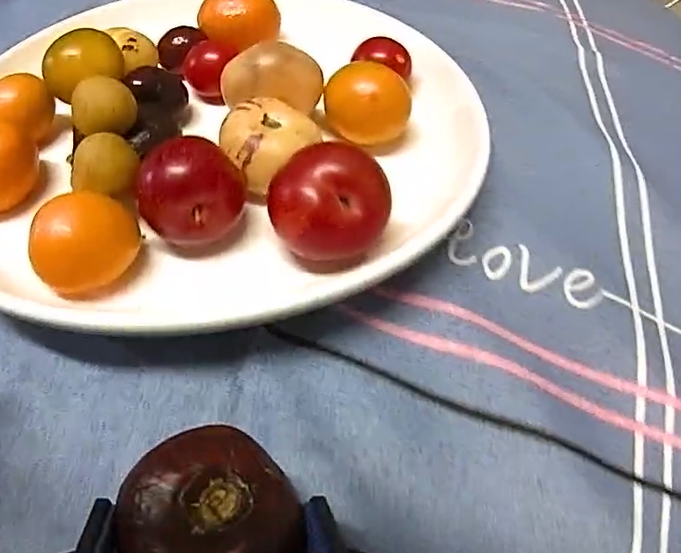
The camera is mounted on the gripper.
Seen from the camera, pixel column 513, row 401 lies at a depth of 0.170 meters.
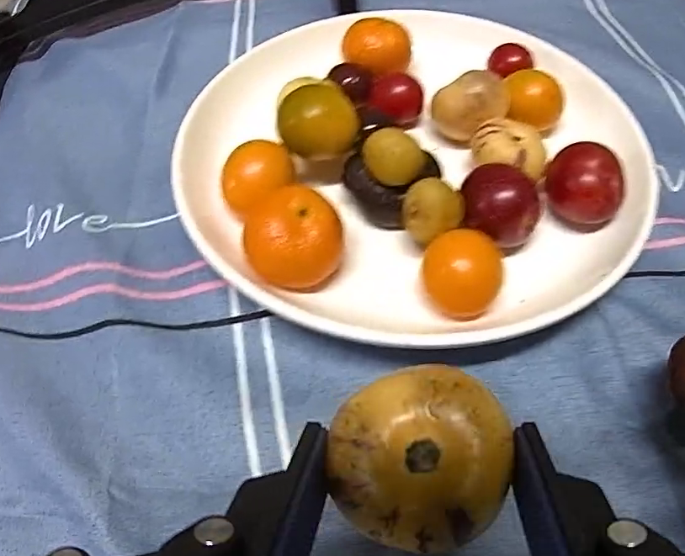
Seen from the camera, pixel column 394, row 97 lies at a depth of 0.277 meters.
